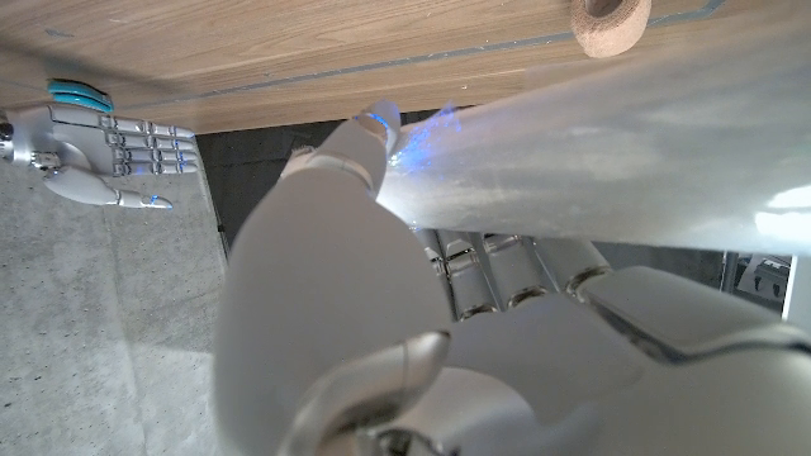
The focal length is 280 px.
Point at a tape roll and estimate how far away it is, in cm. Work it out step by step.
Position in the image: (610, 23)
Edges: (572, 29), (645, 29)
Apparent size = 645 − 572 = 73 px
Real size ≈ 6.7 cm
Distance = focal length × real size ÷ apparent size = 280 × 6.7 ÷ 73 = 25.7 cm
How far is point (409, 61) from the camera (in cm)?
44.4
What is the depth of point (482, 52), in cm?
42.2
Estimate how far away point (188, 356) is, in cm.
100.9
